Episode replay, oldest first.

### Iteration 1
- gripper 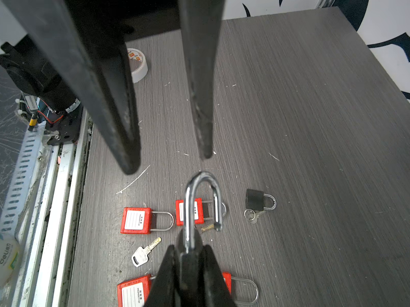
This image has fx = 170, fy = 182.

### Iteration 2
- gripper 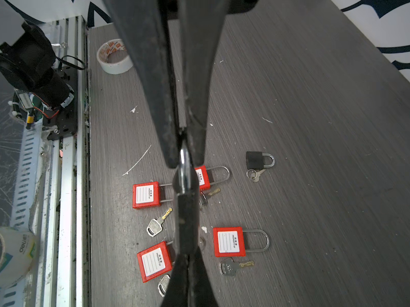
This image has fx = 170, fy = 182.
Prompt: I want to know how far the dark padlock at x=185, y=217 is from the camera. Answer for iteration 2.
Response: 7cm

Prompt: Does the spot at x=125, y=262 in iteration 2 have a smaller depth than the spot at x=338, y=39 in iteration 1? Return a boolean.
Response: true

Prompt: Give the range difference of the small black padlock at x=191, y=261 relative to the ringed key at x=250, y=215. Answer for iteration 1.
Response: -24cm

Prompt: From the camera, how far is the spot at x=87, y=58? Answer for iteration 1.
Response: 5cm

